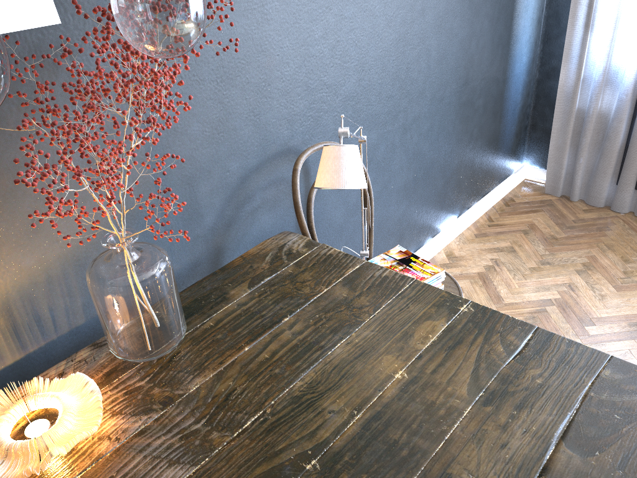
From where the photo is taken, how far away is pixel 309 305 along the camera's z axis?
139 centimetres

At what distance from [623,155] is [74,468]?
3051 mm

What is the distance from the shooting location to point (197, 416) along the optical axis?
1106 mm

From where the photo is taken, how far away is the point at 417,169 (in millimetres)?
2539

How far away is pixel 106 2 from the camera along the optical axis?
1.23m

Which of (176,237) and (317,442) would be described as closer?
(317,442)

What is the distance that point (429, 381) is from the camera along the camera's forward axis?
1145mm

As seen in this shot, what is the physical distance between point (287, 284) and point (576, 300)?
1.61 m

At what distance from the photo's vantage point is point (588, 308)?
2432 millimetres

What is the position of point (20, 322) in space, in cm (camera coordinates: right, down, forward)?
(-70, 18, 130)

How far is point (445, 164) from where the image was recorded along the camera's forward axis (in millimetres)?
2740

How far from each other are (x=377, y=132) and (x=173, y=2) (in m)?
1.65

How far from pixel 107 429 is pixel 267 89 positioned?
1.06 m

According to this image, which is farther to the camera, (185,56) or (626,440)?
(626,440)

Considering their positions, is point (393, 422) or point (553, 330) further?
point (553, 330)

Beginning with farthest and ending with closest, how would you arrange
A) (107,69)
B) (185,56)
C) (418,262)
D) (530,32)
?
(530,32) → (418,262) → (107,69) → (185,56)

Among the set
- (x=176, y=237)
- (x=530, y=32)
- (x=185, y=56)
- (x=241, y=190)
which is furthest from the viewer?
(x=530, y=32)

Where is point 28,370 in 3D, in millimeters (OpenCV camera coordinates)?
(-714, 300, 1357)

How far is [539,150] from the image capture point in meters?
3.46

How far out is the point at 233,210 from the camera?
1.72 metres

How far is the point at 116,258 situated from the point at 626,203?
2886 mm

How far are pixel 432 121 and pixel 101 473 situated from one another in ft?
6.62

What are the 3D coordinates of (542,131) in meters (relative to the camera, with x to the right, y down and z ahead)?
(1.38, -0.71, 3.39)
